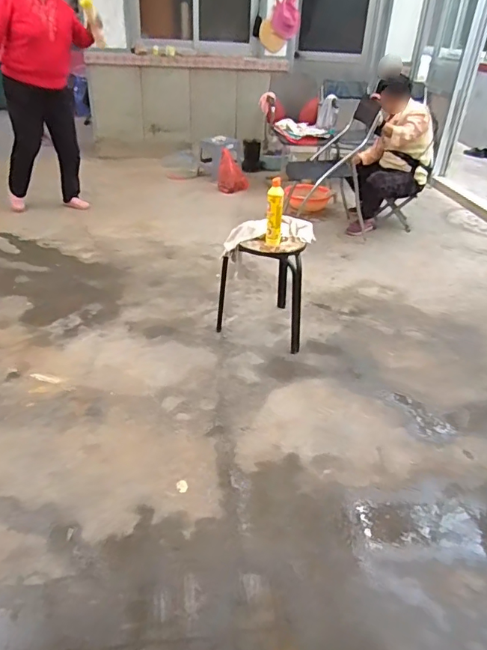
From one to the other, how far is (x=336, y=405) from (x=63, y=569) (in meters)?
1.016

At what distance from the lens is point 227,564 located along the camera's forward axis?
1.210 m

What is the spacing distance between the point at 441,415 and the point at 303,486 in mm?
611

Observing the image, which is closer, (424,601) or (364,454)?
(424,601)

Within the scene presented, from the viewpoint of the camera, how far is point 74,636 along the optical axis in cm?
106.0

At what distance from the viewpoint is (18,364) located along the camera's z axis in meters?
1.915

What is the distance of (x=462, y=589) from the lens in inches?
46.50

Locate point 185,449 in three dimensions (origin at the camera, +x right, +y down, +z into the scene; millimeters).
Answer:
(-187, 405, 1552)

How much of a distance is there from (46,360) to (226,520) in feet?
3.490

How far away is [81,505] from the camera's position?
4.424ft

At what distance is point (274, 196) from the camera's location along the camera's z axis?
1757 millimetres

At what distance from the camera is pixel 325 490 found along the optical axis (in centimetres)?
145.9

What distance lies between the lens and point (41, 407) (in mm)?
1675

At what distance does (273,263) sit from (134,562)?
191.5cm

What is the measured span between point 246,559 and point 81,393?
2.839ft

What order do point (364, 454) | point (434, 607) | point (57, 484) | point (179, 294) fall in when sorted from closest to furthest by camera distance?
point (434, 607)
point (57, 484)
point (364, 454)
point (179, 294)

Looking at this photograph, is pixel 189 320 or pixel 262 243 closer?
pixel 262 243

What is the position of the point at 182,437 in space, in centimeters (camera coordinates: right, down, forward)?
(-20.4, 37.8, 160.2)

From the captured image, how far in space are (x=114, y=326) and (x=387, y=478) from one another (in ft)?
4.317

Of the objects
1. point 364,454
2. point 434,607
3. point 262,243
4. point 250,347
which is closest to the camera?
point 434,607

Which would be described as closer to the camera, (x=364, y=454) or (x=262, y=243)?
(x=364, y=454)

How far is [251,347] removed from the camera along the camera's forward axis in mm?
2039

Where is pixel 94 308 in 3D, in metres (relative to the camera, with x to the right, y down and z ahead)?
(-0.714, -0.081, 2.292)
